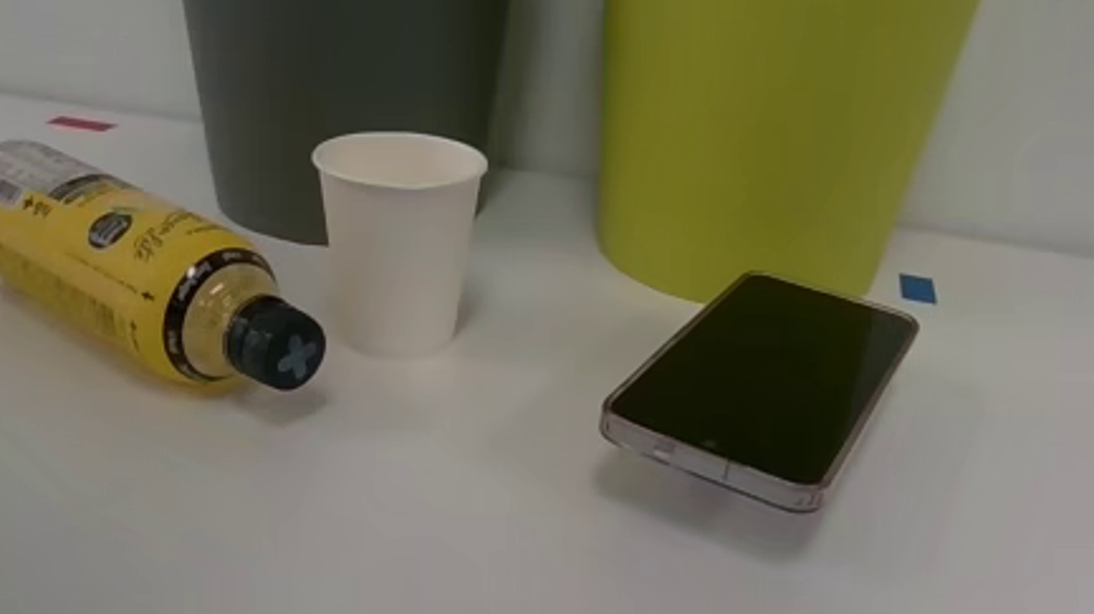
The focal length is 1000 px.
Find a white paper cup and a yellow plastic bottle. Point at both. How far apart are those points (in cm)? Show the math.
White paper cup: at (402, 238), depth ≈ 39.9 cm
Yellow plastic bottle: at (117, 261), depth ≈ 37.8 cm
Gap in the image plane ≈ 10.7 cm
Depth gap = 39.9 - 37.8 = 2.1 cm
Straight-line distance = √(gap in the image plane² + depth gap²) = √(10.7² + 2.1²) = 10.9 cm
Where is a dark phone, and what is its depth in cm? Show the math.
Pixel: (766, 390)
Edges: (666, 342), (867, 422)
Span in the image = √((867 - 666)² + (422 - 342)²) = 216 px
Real span ≈ 8.1 cm
Depth = focal length × real span / span in the image = 1000 × 8.1 / 216 = 37.5 cm
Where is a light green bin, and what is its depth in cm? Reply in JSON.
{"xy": [794, 26], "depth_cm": 42.9}
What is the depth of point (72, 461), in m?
0.352
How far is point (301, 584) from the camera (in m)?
0.307
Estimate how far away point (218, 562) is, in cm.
31.3
